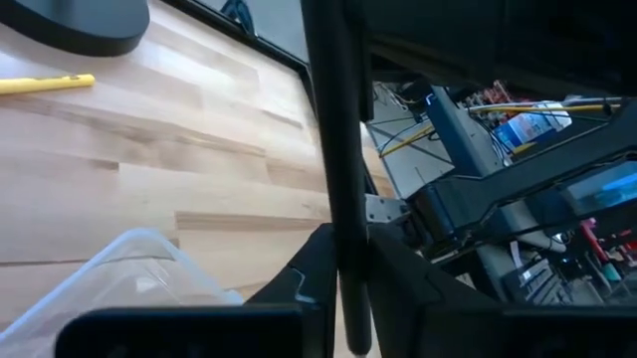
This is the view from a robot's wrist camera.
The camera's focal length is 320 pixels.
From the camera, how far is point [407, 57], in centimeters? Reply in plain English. I'd estimate 7.7 cm.
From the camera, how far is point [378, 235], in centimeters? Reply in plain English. I'd estimate 9.4 cm.
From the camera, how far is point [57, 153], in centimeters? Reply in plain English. I'd estimate 24.6 cm.
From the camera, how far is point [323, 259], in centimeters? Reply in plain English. I'd estimate 7.7 cm.
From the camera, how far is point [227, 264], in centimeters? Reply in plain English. I'd estimate 30.6 cm.
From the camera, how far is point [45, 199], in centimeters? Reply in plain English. I'd estimate 22.6 cm.
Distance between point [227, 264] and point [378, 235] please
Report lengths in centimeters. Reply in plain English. Looks like 24.5 cm.
